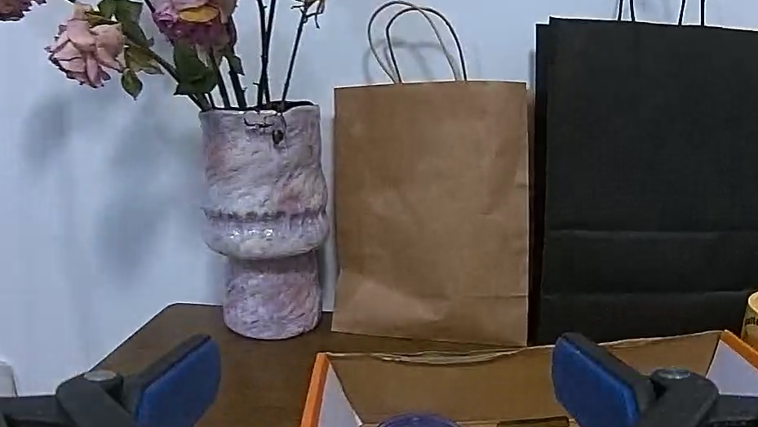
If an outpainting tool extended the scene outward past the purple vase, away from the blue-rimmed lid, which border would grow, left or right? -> Left
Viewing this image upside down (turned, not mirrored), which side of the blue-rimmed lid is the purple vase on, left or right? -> Right
